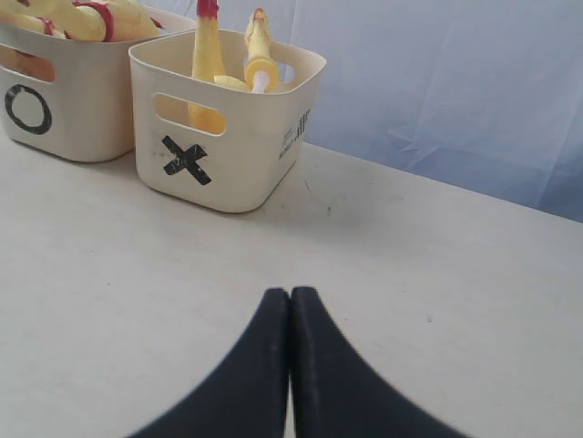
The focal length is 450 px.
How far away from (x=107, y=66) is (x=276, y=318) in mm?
443

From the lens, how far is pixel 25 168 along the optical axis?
0.49 m

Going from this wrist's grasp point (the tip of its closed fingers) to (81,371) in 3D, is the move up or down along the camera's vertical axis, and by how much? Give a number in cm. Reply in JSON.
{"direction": "down", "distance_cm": 8.2}

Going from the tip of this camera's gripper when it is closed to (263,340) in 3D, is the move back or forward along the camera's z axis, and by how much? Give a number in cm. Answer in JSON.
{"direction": "back", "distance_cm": 3.2}

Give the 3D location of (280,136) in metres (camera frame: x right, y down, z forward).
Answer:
(-0.010, -0.066, 0.466)

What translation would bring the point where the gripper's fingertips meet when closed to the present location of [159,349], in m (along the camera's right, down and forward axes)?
(-0.094, 0.077, 0.207)

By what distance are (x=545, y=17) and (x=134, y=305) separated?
0.65 metres

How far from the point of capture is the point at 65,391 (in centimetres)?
28.9

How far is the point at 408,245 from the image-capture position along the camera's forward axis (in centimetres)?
51.1

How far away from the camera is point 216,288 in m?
0.39

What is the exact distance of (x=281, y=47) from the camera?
620 mm

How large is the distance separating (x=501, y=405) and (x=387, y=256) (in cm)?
17.7

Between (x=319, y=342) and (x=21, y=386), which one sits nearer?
(x=319, y=342)

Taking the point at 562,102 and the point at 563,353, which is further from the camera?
the point at 562,102

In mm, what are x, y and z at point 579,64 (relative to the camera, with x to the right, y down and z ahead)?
(414, -194, 648)

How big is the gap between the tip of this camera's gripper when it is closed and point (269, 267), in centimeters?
31.0

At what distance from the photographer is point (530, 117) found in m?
0.70

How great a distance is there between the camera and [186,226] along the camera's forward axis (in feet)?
1.51

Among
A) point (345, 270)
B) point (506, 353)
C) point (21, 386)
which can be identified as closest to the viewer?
point (21, 386)

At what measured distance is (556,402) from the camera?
356 mm

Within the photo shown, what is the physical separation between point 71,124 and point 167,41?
0.14 m

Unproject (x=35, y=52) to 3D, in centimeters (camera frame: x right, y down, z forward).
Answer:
(-24.8, -14.4, 44.1)

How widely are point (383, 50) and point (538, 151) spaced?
0.965ft

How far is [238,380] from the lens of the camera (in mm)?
75

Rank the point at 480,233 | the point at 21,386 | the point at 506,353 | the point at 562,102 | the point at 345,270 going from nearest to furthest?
the point at 21,386 < the point at 506,353 < the point at 345,270 < the point at 480,233 < the point at 562,102

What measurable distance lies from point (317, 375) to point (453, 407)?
0.31m

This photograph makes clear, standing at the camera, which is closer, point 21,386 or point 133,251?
point 21,386
